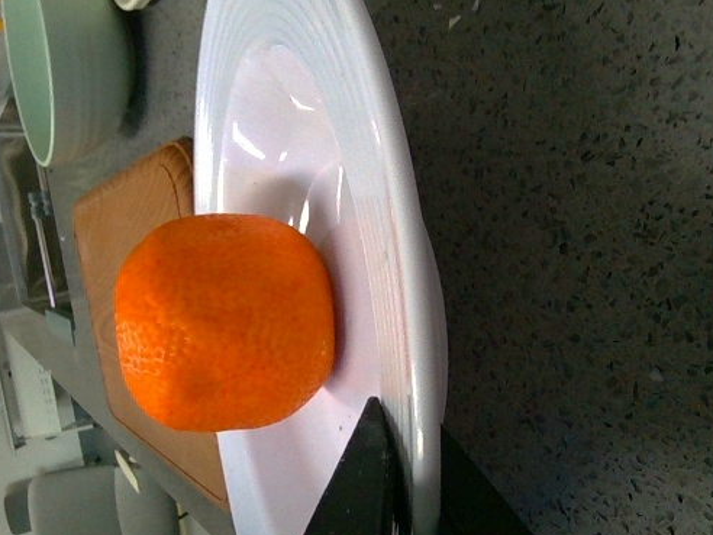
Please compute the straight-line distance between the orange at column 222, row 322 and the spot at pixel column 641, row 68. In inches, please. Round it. approx 4 in
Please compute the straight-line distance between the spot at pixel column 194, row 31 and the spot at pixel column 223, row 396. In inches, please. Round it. approx 8 in
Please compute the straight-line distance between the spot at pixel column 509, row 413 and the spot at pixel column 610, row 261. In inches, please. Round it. approx 2 in
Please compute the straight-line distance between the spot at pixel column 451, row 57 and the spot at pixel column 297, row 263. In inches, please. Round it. approx 3 in
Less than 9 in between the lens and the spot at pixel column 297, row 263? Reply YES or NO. YES.
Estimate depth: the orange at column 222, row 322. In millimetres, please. Estimated at 147 mm.
